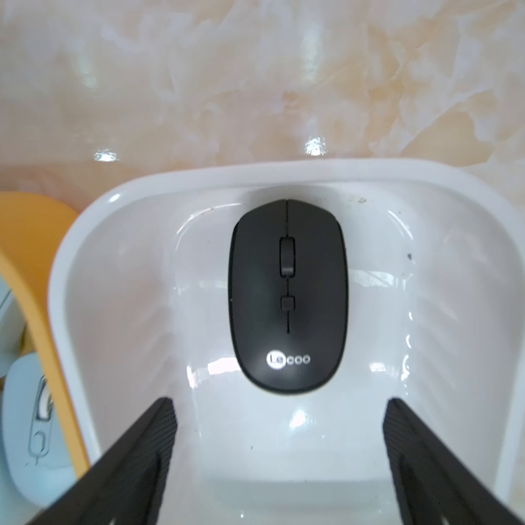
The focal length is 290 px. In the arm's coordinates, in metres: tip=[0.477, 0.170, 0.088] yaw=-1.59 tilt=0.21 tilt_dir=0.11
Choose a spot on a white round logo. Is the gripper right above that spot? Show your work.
White round logo: at (276, 359)
Going straight down, the gripper lands at: (284, 345)
Offset right in the picture ≈ -0.004 m
Offset up in the picture ≈ -0.008 m
Picture right, in the arm's axes = (cos(yaw), sin(yaw)) = (cos(-1.59), sin(-1.59)) = (-0.019, -1.000)
Picture up, in the arm's axes = (-sin(yaw), cos(yaw)) = (1.000, -0.019)
Move = offset right · picture right + offset up · picture up = -0.004 · (-0.019, -1.000) + (-0.008) · (1.000, -0.019) = (-0.008, 0.004) m
Target = tip + move = (0.477, 0.170) + (-0.008, 0.004) = (0.469, 0.174) m
Length of the move = √((-0.008)² + 0.004²) = 0.009 m
Lined up (within 0.02 m)? 0.009 < 0.02, so yes
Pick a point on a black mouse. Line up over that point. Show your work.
Black mouse: at (288, 265)
Going straight down, the gripper lands at: (284, 345)
Offset right in the picture ≈ 0.001 m
Offset up in the picture ≈ 0.035 m
Picture right, in the arm's axes = (cos(yaw), sin(yaw)) = (cos(-1.59), sin(-1.59)) = (-0.019, -1.000)
Picture up, in the arm's axes = (-sin(yaw), cos(yaw)) = (1.000, -0.019)
Move = offset right · picture right + offset up · picture up = 0.001 · (-0.019, -1.000) + 0.035 · (1.000, -0.019) = (0.035, -0.002) m
Target = tip + move = (0.477, 0.170) + (0.035, -0.002) = (0.512, 0.168) m
Length of the move = √(0.035² + (-0.002)²) = 0.035 m
Lined up already (within 0.02 m)? 0.035 ≥ 0.02, so no
